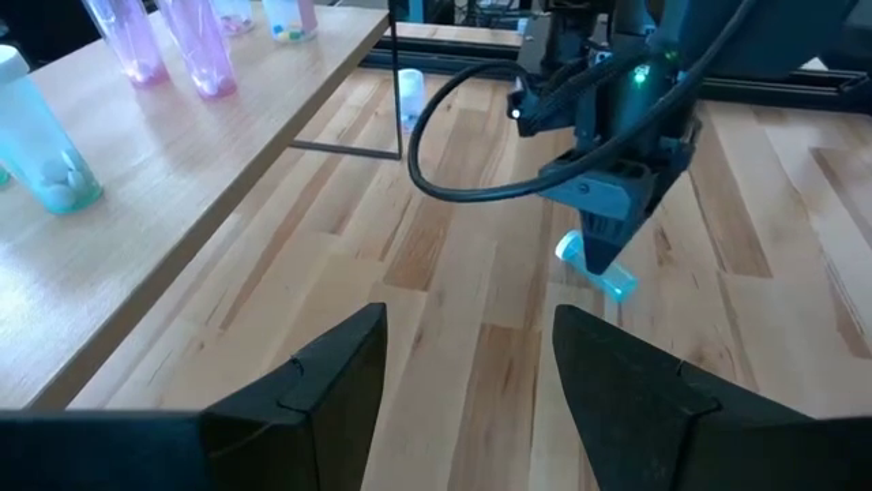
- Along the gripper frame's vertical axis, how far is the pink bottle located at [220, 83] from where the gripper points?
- up 5.9 cm
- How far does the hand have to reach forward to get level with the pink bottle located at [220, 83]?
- approx. 17.8 cm
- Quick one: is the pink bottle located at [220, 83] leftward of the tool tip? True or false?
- true
